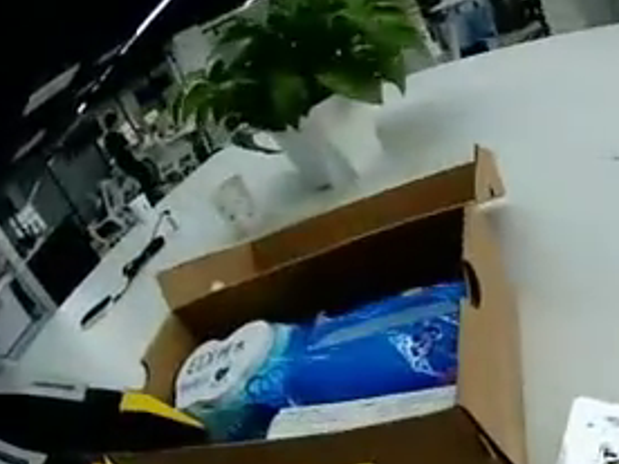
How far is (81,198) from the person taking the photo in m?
5.75

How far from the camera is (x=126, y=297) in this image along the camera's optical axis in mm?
945

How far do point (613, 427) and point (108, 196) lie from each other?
18.663ft

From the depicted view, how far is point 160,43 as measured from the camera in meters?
6.17

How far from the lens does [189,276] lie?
18.02 inches

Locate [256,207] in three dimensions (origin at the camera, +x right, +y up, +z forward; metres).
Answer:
(-0.100, 0.045, 0.883)

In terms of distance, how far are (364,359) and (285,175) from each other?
72.0 centimetres

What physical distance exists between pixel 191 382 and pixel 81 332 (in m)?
0.75

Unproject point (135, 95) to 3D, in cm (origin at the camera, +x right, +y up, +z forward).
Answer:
(-257.3, 185.4, 620.5)

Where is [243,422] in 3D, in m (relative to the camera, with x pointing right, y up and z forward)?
(-0.054, -0.129, 0.314)

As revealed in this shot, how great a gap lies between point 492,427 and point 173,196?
1611 millimetres

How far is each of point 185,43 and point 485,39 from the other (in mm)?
4259

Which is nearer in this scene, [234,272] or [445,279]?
[445,279]

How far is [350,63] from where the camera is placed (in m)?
0.63

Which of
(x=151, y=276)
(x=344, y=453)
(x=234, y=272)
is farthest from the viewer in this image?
(x=151, y=276)

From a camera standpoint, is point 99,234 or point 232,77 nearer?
point 232,77

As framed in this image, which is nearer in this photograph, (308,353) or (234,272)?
(308,353)

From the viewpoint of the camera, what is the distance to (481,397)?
0.580 ft

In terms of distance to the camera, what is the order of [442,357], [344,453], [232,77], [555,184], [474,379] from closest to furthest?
[474,379] → [344,453] → [442,357] → [555,184] → [232,77]

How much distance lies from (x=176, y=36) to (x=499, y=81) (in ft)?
21.06

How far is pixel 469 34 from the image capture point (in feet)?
13.25

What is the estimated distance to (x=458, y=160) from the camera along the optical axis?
56.6 centimetres

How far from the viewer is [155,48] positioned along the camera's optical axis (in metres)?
6.17
